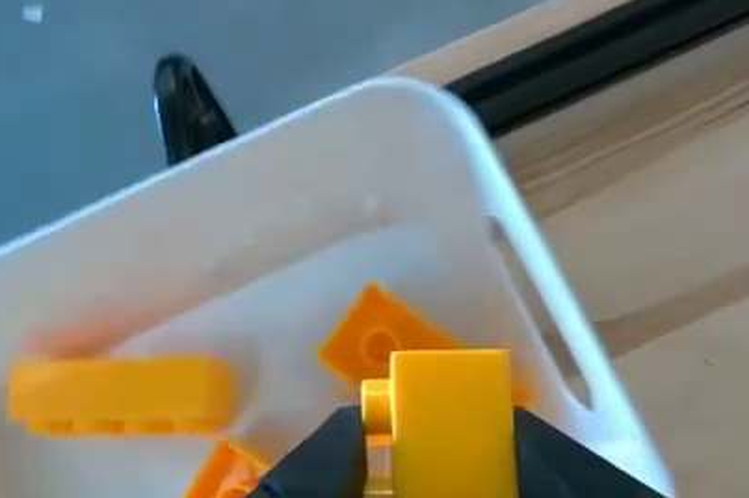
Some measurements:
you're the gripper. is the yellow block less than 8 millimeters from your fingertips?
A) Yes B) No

B

